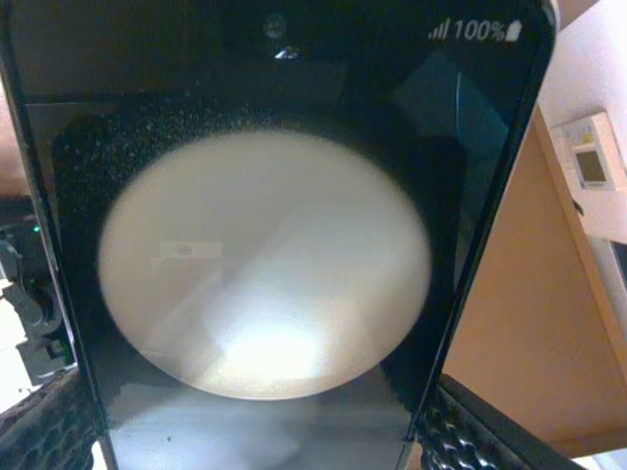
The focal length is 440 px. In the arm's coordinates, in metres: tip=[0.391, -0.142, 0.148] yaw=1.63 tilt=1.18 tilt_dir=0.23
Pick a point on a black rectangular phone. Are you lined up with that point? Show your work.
Black rectangular phone: pixel (266, 269)
Spot straight below the gripper: (261, 394)
Error right in the picture ≈ 0.011 m
Error up in the picture ≈ 0.021 m
Picture right, in the arm's axes = (cos(yaw), sin(yaw)) = (cos(1.63), sin(1.63)) = (-0.059, 0.998)
Picture up, in the arm's axes = (-sin(yaw), cos(yaw)) = (-0.998, -0.059)
Move = error right × picture right + error up × picture up = 0.011 × (-0.059, 0.998) + 0.021 × (-0.998, -0.059) = (-0.022, 0.010) m
New position = tip + move = (0.391, -0.142) + (-0.022, 0.010) = (0.369, -0.132) m
Distance to move = √((-0.022)² + 0.010²) = 0.024 m
Lined up (within 0.02 m)? 0.024 ≥ 0.02, so no
